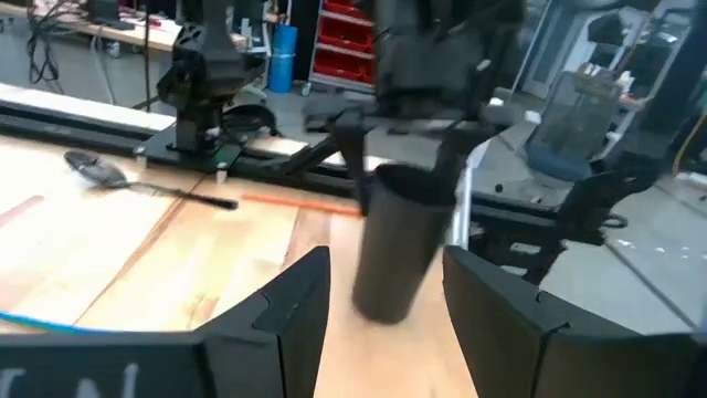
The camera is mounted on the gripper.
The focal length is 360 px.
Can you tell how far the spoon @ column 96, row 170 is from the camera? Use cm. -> 41.3 cm
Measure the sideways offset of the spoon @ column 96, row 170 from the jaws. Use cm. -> 31.5 cm left
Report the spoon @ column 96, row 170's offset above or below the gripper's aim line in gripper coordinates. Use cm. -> 5.1 cm down
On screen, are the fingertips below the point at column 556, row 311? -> no
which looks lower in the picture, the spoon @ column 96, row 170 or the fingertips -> the fingertips
